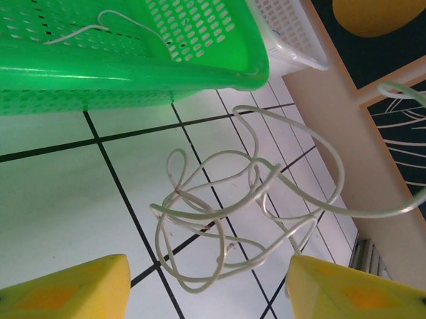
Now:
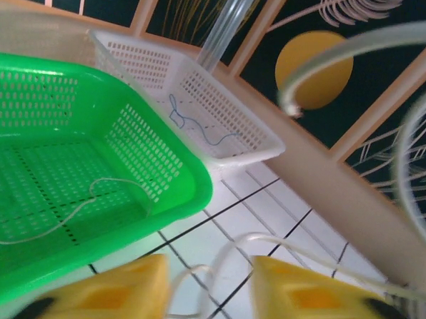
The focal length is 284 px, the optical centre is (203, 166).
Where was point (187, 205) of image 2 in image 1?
[244, 74]
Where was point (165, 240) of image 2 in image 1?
[179, 121]
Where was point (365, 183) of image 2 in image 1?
[379, 135]
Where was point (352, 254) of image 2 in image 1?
[338, 200]
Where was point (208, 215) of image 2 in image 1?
[227, 112]
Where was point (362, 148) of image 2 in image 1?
[392, 99]
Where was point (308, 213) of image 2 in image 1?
[312, 149]
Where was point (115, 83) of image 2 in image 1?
out of view
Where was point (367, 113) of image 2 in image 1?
[420, 59]
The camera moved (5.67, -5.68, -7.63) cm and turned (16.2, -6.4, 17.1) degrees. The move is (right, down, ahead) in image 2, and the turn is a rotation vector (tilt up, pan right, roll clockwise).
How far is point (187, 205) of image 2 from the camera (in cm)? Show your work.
Same point in image 1: (244, 74)
Lens distortion: small
Corrected for the turn = (244, 74) rotated by (-16.2, 6.4, -17.1) degrees = (257, 143)
Parallax in x = 257 - 187 = 70 px
Pixels from centre = 257 - 203 = 54 px
Depth = (focal length · move right - pixels from centre · move ahead) / parallax = (284 · 5.67 - 54 · (-7.63)) / 70 = (1610.28 - (-412.02)) / 70 = 2022.3 / 70 = 28.9 cm
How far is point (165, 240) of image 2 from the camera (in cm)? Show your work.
Same point in image 1: (179, 121)
Lens distortion: small
Corrected for the turn = (179, 121) rotated by (-16.2, 6.4, -17.1) degrees = (210, 205)
Parallax in x = 210 - 165 = 45 px
Pixels from centre = 210 - 203 = 7 px
Depth = (focal length · move right - pixels from centre · move ahead) / parallax = (284 · 5.67 - 7 · (-7.63)) / 45 = (1610.28 - (-53.41)) / 45 = 1663.69 / 45 = 37.0 cm
